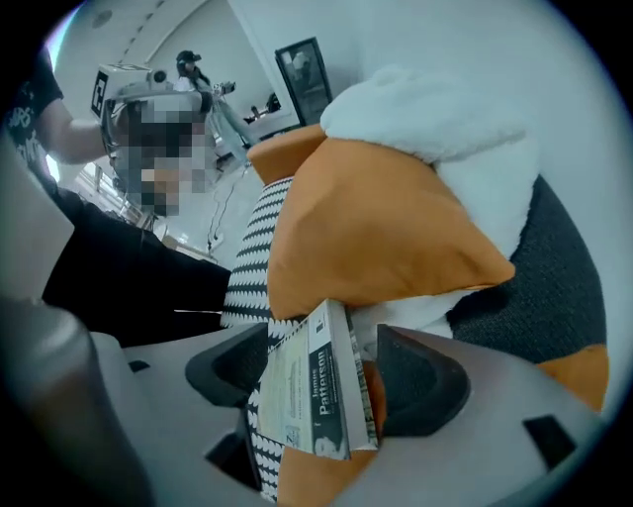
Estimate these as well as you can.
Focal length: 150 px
the depth at the spot at (293, 138)? Answer in inches. Just the number. Answer: 18.7
Depth-wise, the spot at (398, 374) or the spot at (246, 241): which comes first? Answer: spot at (398, 374)
Does the spot at (409, 356) lie beyond 1 inch of the camera? Answer: yes
Is the spot at (181, 209) in front of the spot at (264, 250), as seen from the camera? Answer: no
